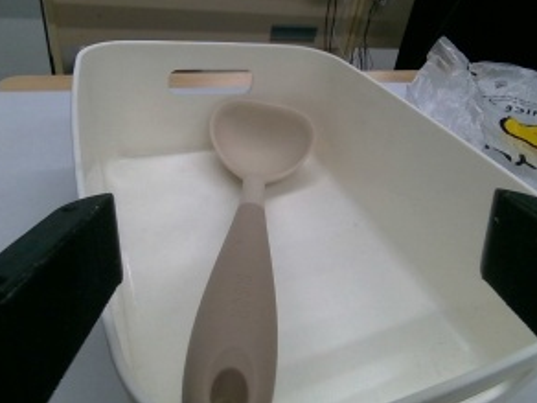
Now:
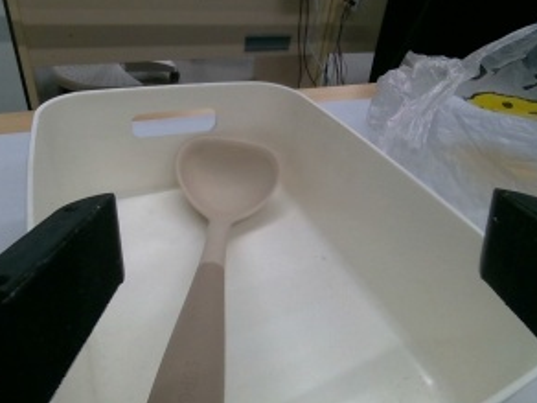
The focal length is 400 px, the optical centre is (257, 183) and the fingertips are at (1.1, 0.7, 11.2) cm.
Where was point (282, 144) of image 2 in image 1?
[317, 111]
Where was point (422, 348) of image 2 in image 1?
[458, 315]
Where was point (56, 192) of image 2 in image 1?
[94, 137]
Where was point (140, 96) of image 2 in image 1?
[178, 50]
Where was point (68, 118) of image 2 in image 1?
[109, 66]
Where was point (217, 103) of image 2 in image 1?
[254, 65]
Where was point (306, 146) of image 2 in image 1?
[342, 112]
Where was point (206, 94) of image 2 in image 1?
[244, 54]
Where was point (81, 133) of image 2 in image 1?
[120, 84]
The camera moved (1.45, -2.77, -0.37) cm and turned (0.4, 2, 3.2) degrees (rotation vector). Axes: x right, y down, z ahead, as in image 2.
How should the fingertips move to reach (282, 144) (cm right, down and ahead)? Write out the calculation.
Match in image 1: (317, 111)
Lens distortion: small
With the camera's turn undone = (317, 111) rotated by (-0.4, -2, -3.2) degrees = (299, 111)
Parallax in y = 111 − 144 = -33 px
Pixels from centre = 111 − 183 = -72 px
Depth = (focal length × move down − pixels from centre × move ahead) / parallax = (400 × (-2.77) − (-72) × (-0.37)) / (-33) = (-1108 − 26.64) / (-33) = -1134.64 / (-33) = 34.4 cm
Right of the camera = (x − centre x) × depth / focal length = (282 − 257) × 34.4 / 400 = 2.1 cm
Down from the camera = (y − centre y) × depth / focal length = (144 − 183) × 34.4 / 400 = -3.4 cm
From the fingertips = (right, down, depth) − fingertips = (2.1, -3.4, 34.4) − (1.1, 0.7, 11.2) = (1.0, -4.1, 23.2) cm
Between the fingers? no
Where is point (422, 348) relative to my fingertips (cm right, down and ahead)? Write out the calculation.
Match in image 1: (458, 315)
Lens distortion: small
With the camera's turn undone = (458, 315) rotated by (-0.4, -2, -3.2) degrees = (448, 305)
Parallax in y = 305 − 348 = -43 px
Pixels from centre = 305 − 183 = 122 px
Depth = (focal length × move down − pixels from centre × move ahead) / parallax = (400 × (-2.77) − 122 × (-0.37)) / (-43) = (-1108 − (-45.14)) / (-43) = -1062.86 / (-43) = 24.7 cm
Right of the camera = (x − centre x) × depth / focal length = (422 − 257) × 24.7 / 400 = 10.2 cm
Down from the camera = (y − centre y) × depth / focal length = (348 − 183) × 24.7 / 400 = 10.2 cm
From the fingertips = (right, down, depth) − fingertips = (10.2, 10.2, 24.7) − (1.1, 0.7, 11.2) = (9.1, 9.5, 13.5) cm
Between the fingers? no
